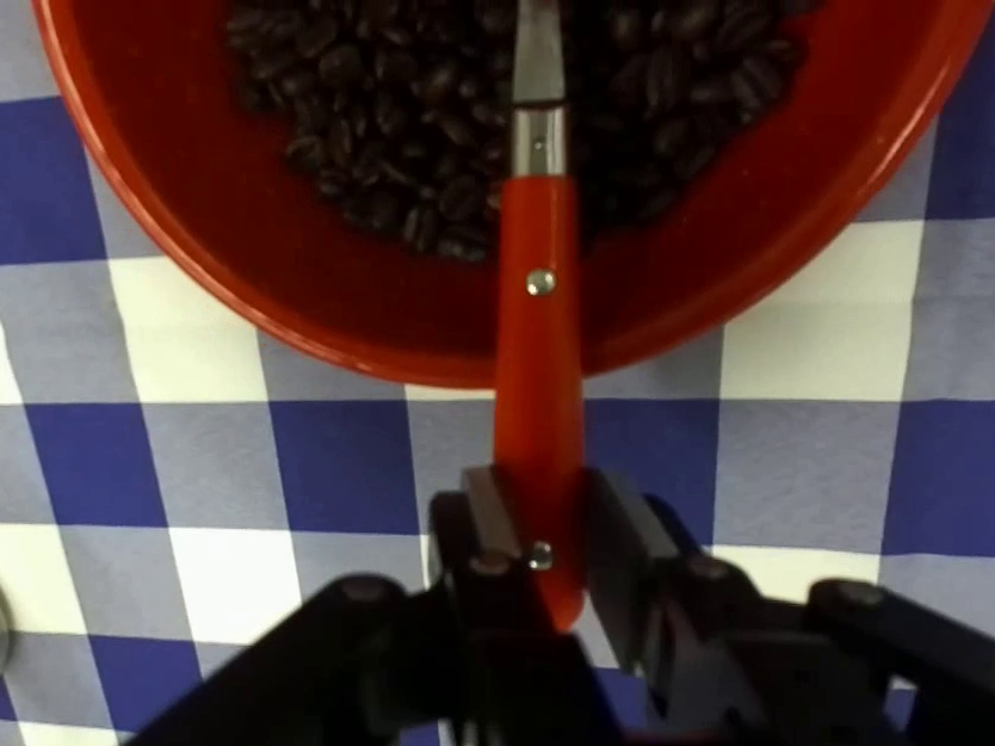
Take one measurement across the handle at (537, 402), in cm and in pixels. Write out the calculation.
Physical size: about 1.5 cm
Edges: (496, 403), (581, 402)
Apparent size = sqrt((581 - 496)^2 + (403 - 402)^2) = 85 px
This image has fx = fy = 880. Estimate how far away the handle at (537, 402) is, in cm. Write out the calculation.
Distance = focal length * physical size / apparent size = 880 * 1.5 / 85 = 15.5 cm
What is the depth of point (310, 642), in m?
0.11
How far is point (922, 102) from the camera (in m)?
0.14
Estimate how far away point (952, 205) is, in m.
0.19
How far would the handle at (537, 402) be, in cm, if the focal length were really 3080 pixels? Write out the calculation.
Distance = focal length * physical size / apparent size = 3080 * 1.5 / 85 = 54.4 cm
